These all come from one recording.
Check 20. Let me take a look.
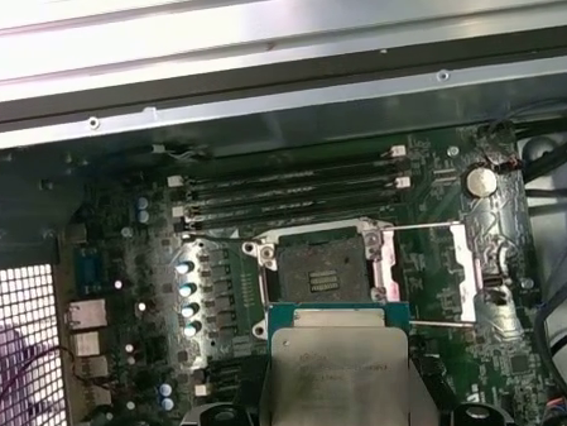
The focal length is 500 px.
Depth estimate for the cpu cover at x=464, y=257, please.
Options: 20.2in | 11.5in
11.5in
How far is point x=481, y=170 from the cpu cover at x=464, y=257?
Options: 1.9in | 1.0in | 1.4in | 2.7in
2.7in
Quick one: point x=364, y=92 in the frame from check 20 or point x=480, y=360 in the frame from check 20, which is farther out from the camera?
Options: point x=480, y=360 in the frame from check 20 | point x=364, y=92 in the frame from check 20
point x=480, y=360 in the frame from check 20
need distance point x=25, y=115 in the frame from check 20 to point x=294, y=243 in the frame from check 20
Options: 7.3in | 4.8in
7.3in
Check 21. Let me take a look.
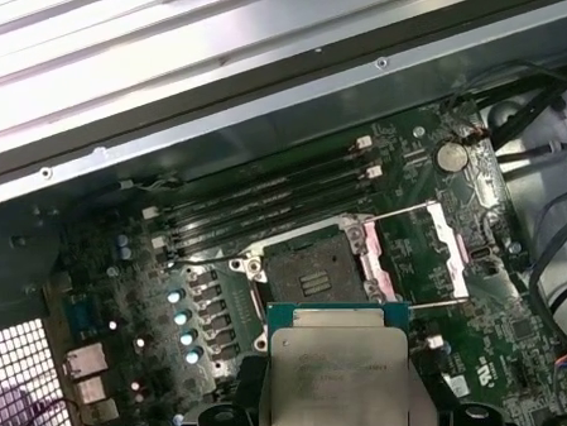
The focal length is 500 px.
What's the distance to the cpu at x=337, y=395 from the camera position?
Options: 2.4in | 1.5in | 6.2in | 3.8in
6.2in
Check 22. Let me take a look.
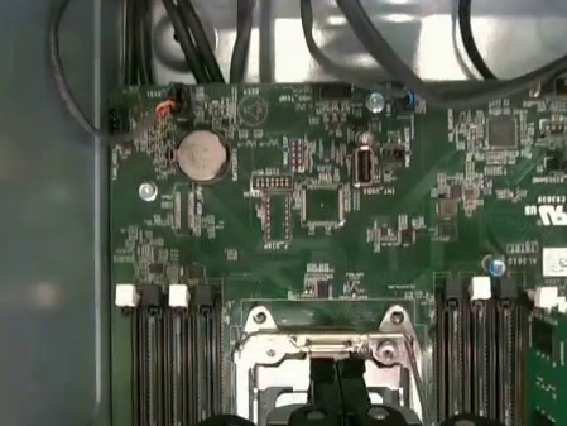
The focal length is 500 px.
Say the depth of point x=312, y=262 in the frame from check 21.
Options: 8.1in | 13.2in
13.2in
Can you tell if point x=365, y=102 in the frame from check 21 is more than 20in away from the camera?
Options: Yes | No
No
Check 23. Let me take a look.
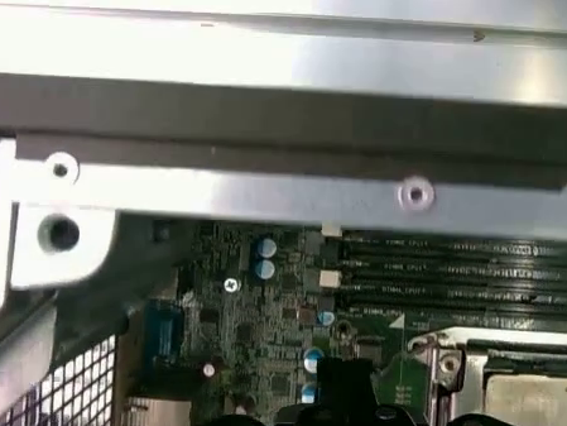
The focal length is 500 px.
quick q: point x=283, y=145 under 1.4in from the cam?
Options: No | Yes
No
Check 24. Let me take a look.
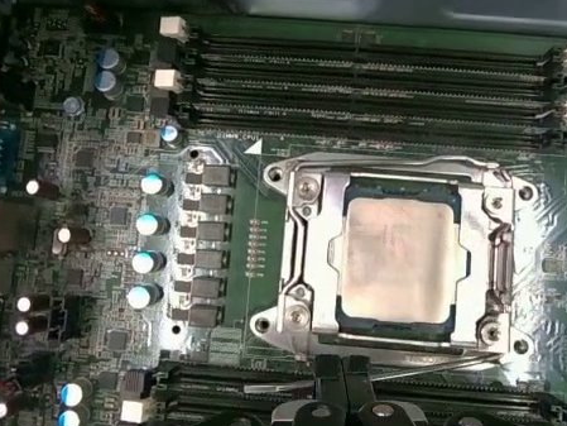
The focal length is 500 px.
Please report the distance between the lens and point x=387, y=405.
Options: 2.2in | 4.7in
4.7in
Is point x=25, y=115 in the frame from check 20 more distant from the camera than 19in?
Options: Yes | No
No
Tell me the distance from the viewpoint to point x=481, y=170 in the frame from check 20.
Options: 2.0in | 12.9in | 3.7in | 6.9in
12.9in
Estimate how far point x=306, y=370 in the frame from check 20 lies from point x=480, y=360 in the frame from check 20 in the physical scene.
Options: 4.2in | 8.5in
8.5in
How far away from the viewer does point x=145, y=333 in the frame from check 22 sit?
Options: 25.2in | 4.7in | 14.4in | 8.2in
8.2in
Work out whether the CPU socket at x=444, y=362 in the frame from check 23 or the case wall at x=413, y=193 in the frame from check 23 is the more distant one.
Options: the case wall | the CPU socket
the CPU socket
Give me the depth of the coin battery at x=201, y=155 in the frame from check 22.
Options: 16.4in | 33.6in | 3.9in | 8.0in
8.0in
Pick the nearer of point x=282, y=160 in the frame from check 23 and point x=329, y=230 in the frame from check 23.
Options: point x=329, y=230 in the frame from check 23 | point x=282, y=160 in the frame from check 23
point x=282, y=160 in the frame from check 23
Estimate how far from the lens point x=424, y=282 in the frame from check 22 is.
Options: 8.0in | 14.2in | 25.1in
8.0in
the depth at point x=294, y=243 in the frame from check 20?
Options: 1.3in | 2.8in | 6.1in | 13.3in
13.3in
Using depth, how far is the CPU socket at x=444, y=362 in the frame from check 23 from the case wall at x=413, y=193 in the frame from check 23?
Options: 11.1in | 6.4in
6.4in
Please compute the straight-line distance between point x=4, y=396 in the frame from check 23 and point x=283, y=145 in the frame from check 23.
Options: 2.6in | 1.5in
2.6in
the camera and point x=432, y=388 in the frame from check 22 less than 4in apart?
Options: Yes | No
No
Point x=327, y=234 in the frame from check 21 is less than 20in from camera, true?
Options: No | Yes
Yes
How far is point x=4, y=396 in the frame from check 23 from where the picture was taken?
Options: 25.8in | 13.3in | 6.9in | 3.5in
3.5in
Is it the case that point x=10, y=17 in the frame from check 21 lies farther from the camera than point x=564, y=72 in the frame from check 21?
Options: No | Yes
Yes
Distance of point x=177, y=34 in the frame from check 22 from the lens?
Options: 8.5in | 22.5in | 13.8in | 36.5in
8.5in
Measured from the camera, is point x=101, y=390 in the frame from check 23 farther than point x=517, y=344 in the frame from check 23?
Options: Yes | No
No
